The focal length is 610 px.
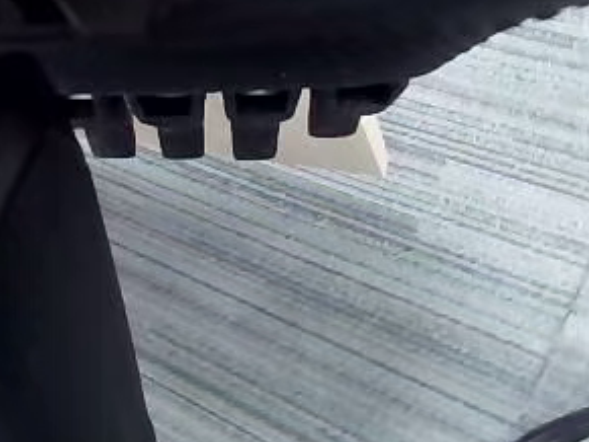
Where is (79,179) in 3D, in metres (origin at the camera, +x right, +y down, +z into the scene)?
(-0.024, -0.005, 0.066)

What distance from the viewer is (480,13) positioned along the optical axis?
0.061 m

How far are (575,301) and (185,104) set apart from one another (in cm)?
51.9

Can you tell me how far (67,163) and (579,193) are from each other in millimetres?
571

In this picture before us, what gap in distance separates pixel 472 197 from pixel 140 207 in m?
0.333

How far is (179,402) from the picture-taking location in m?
0.613

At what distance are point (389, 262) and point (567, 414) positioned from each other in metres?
0.186

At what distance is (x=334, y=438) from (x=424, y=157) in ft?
0.902

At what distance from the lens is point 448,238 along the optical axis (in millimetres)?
584

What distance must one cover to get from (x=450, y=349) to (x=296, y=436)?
0.532 ft

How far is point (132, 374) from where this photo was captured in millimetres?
79

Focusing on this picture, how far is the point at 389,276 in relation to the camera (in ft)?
1.934

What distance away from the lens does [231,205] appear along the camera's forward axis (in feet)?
2.079

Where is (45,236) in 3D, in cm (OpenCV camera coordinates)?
(-2.4, 0.1, 5.7)

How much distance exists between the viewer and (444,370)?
1.860 feet

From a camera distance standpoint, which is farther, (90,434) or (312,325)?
(312,325)

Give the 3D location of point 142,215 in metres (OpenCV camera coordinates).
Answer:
(-0.166, -0.006, 0.655)

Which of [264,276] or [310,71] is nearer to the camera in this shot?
[310,71]

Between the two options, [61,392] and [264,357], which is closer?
[61,392]

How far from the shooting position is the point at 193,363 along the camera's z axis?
2.020 feet

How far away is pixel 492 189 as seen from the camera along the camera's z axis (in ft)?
1.917
